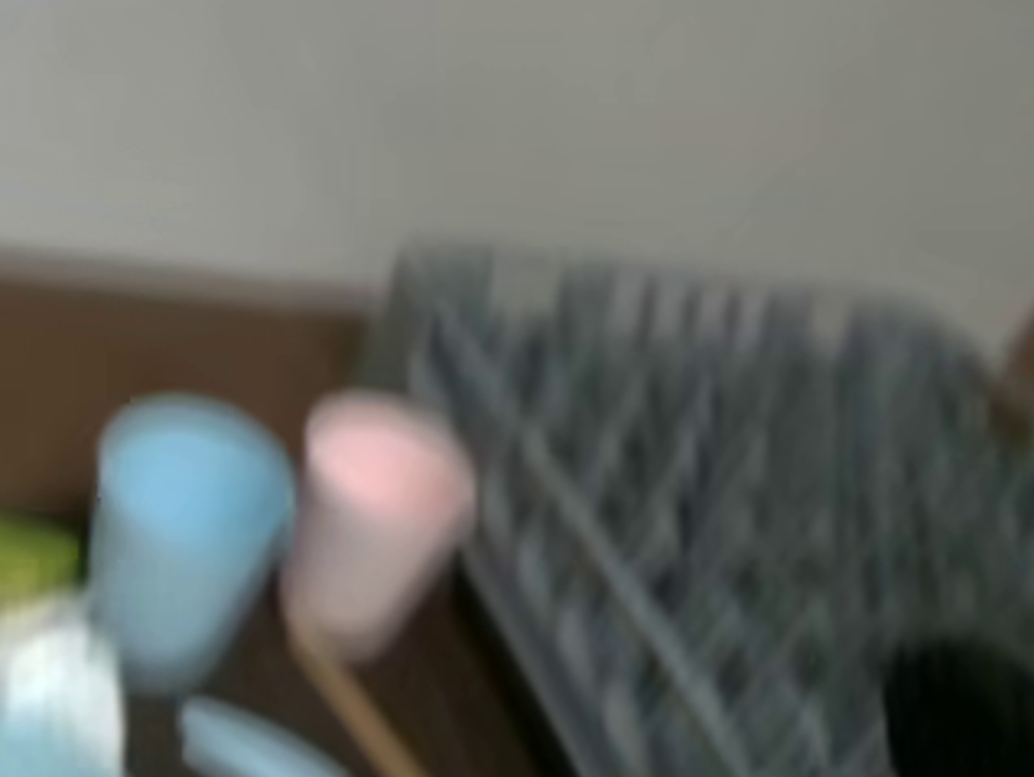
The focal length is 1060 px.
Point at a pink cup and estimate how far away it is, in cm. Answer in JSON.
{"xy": [385, 518], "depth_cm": 41.9}
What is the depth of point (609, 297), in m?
0.695
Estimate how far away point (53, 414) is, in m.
0.529
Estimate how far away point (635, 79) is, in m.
0.722
